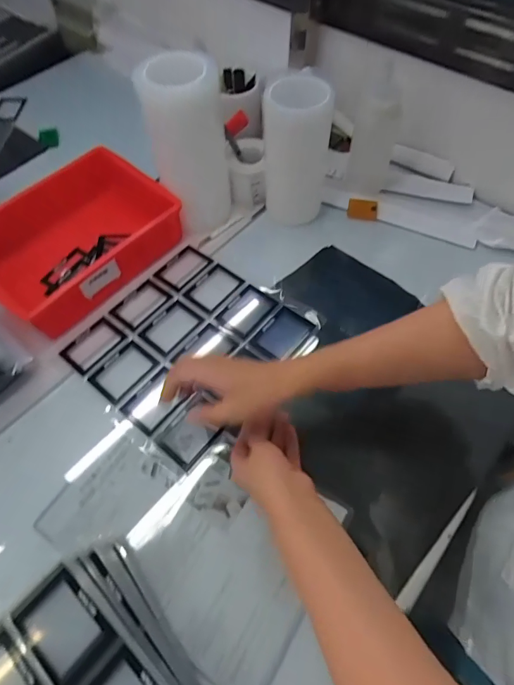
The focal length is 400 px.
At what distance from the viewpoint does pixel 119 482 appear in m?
0.494

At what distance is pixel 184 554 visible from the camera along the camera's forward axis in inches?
17.83

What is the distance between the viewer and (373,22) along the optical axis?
0.645 metres

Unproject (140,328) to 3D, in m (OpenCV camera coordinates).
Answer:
(-0.174, -0.021, 0.602)

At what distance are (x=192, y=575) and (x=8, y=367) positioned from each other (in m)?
0.351

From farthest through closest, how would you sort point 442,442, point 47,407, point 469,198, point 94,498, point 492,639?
point 469,198, point 442,442, point 47,407, point 94,498, point 492,639

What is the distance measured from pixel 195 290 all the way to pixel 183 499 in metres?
0.309

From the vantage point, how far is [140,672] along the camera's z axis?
1.167 ft

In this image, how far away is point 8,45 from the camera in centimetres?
135.9

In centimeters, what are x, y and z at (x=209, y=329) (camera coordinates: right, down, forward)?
(-7.0, -1.9, 60.0)

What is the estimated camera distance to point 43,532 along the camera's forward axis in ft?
1.509

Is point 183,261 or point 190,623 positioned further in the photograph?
point 183,261

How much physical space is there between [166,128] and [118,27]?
28.70 inches

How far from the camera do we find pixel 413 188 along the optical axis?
2.408ft

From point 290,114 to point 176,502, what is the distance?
1.756 feet

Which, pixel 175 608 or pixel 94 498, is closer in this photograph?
pixel 175 608

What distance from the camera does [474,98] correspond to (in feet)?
1.995

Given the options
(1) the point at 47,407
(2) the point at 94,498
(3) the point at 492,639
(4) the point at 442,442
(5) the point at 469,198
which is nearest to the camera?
(3) the point at 492,639

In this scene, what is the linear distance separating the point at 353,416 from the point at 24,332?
0.527 metres

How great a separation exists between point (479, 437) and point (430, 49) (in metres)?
0.602

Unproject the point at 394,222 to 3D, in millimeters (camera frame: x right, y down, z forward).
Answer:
(237, -208, 695)

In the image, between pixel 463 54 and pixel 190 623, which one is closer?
pixel 190 623

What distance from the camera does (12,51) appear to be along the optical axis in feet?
4.465
